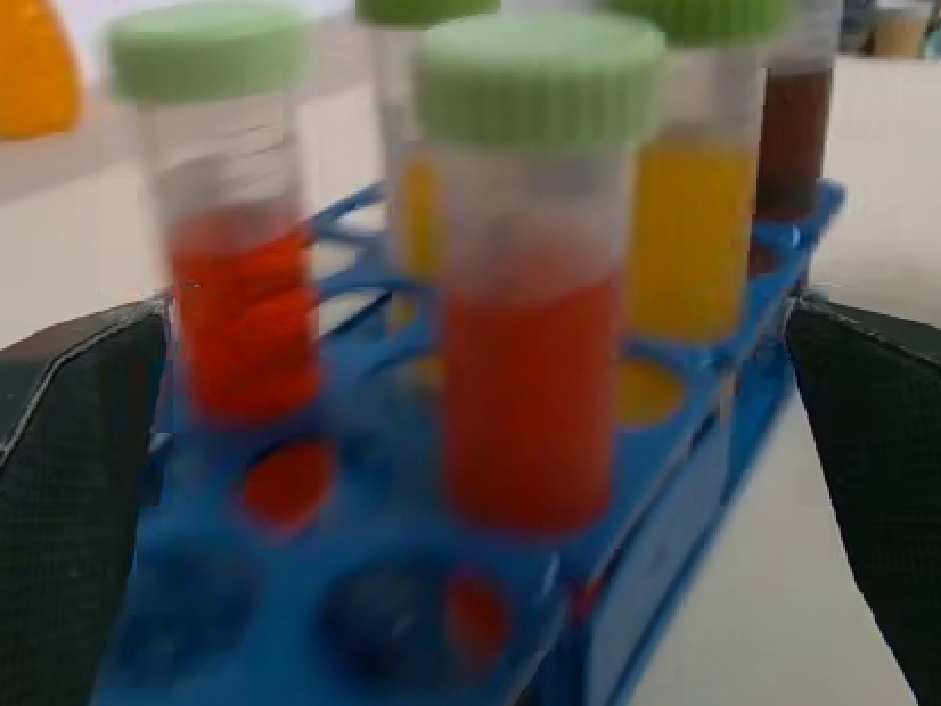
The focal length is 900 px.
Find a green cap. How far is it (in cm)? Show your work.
Location: (561, 78)
Endpoints: (415, 79), (661, 79)
Span in pixels = 661 - 415 = 246 px
Actual span: about 3.4 cm
Distance from the camera = focal length * actual span / span in pixels = 900 * 3.4 / 246 = 12.4 cm
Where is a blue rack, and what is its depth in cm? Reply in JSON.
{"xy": [272, 666], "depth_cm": 12.1}
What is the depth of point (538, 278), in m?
0.13
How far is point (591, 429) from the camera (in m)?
0.14
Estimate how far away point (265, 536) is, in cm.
14.5
